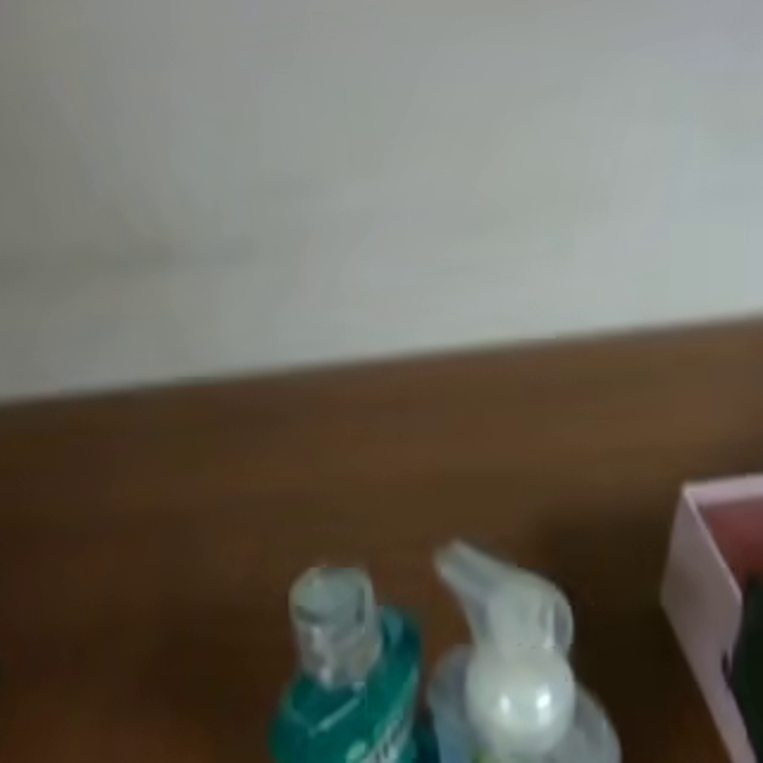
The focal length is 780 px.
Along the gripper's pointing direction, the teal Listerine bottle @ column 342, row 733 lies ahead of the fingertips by 0.124 m.
